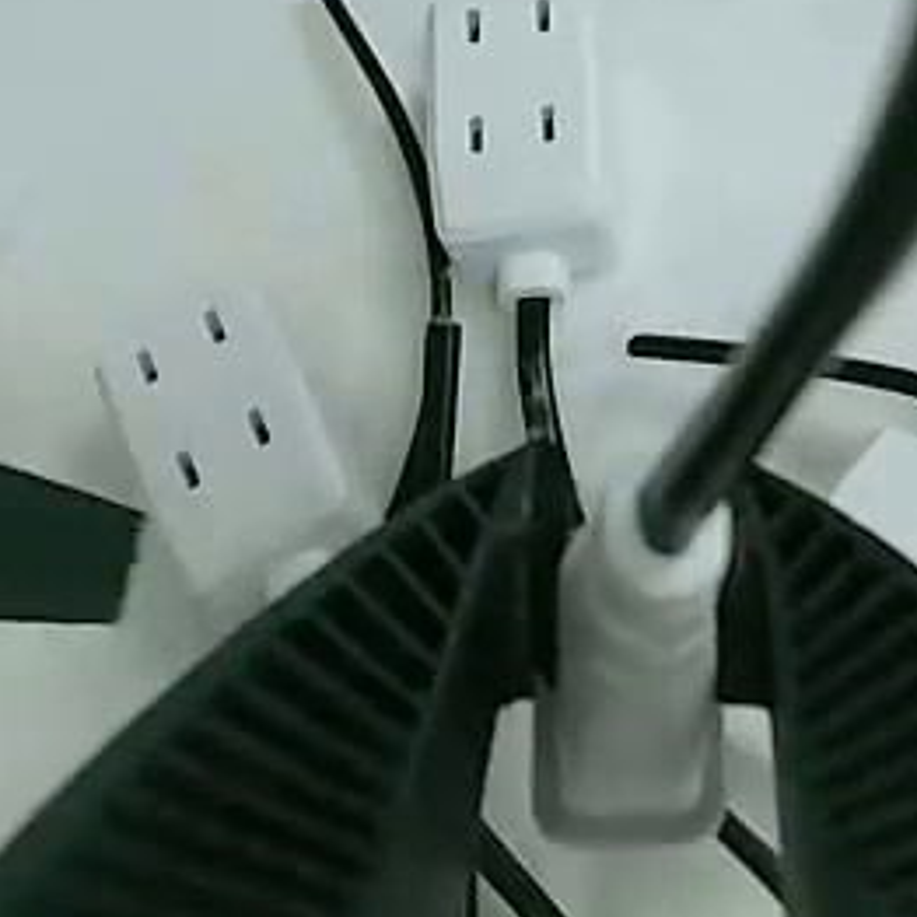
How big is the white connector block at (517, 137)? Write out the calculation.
True span ≈ 4.0 cm
Opposite edges: (505, 12), (528, 252)
Apparent span = √((528 - 505)² + (252 - 12)²) = 241 px
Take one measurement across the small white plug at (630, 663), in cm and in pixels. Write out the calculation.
True span ≈ 1.3 cm
Opposite edges: (557, 662), (714, 666)
Apparent span = √((714 - 557)² + (666 - 662)²) = 157 px
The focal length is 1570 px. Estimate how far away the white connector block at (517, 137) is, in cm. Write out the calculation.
Distance from the camera = focal length · true span / apparent span = 1570 · 4.0 / 241 = 26.1 cm
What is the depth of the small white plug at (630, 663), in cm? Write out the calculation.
Distance from the camera = focal length · true span / apparent span = 1570 · 1.3 / 157 = 13.0 cm
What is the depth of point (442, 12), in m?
0.261
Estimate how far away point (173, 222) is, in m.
0.280
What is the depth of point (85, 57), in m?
0.306
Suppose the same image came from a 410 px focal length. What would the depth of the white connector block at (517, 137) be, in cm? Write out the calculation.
Distance from the camera = focal length · true span / apparent span = 410 · 4.0 / 241 = 6.8 cm
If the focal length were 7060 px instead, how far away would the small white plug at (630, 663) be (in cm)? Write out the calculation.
Distance from the camera = focal length · true span / apparent span = 7060 · 1.3 / 157 = 58.5 cm
